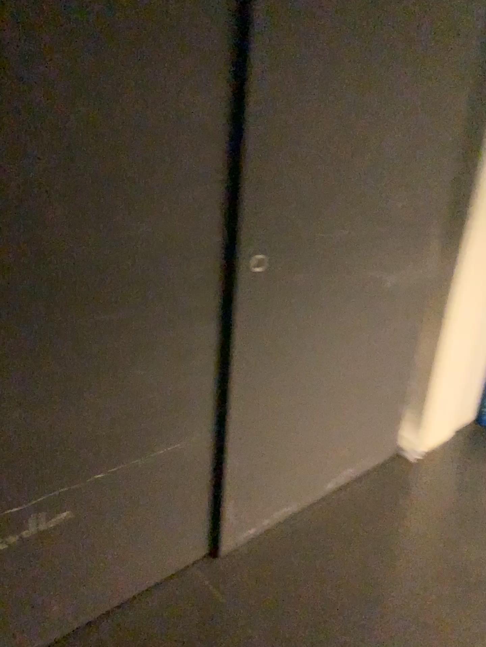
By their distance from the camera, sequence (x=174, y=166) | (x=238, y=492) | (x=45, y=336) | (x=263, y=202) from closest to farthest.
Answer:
(x=45, y=336)
(x=174, y=166)
(x=263, y=202)
(x=238, y=492)

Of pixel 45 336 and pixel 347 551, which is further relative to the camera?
pixel 347 551

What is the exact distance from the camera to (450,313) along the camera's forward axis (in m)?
2.43

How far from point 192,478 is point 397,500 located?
3.09 ft

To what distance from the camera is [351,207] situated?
5.87 ft

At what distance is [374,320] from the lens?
6.96ft

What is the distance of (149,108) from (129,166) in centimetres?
14

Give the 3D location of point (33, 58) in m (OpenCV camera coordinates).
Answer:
(-0.40, -0.49, 1.03)

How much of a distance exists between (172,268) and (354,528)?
1.27 meters

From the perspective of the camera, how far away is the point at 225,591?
1.74 meters

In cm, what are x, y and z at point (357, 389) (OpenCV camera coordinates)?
(47, 30, 219)

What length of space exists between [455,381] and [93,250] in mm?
2016

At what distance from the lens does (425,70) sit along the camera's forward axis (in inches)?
71.4

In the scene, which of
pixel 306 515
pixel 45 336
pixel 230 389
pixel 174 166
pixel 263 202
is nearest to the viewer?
pixel 45 336

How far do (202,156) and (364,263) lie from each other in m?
0.82

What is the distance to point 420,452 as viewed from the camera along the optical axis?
2.55 m

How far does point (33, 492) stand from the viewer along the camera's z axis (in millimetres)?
1352

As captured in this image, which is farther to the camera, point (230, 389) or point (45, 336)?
point (230, 389)

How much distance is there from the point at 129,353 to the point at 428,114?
4.43ft

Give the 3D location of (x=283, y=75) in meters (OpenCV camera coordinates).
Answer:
(0.11, -0.63, 1.41)

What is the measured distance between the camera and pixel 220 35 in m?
1.28

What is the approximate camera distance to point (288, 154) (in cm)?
151

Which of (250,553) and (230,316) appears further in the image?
(250,553)
